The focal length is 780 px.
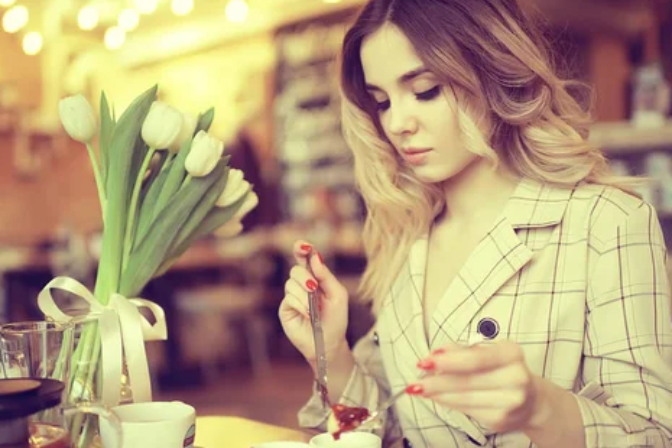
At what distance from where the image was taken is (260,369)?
6102 millimetres

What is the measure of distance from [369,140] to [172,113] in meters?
0.58

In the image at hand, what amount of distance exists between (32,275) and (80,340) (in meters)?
5.14

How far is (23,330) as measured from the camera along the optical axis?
106 centimetres

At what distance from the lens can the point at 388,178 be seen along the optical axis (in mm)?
1659

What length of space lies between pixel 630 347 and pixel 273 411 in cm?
363

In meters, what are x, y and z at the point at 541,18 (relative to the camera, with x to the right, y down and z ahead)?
(0.39, -0.39, 1.51)

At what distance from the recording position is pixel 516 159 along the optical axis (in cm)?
149

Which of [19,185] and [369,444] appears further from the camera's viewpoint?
[19,185]

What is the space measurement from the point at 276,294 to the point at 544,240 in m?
5.20

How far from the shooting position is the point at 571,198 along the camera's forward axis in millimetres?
1398

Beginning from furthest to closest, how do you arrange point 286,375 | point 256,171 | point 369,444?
point 256,171, point 286,375, point 369,444

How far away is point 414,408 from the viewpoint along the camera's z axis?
144cm

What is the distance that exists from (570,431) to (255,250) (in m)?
5.35

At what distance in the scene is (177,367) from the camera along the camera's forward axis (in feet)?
18.3

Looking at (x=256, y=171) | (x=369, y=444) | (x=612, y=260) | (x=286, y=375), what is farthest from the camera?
(x=256, y=171)

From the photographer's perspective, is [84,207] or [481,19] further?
[84,207]

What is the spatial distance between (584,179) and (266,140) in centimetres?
797

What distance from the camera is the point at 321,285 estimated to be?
54.9 inches

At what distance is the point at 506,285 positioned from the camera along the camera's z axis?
1.38m

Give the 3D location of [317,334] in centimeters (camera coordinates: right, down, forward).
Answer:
(-3, 18, 130)

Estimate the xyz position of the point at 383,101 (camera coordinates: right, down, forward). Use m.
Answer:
(0.09, -0.23, 1.47)
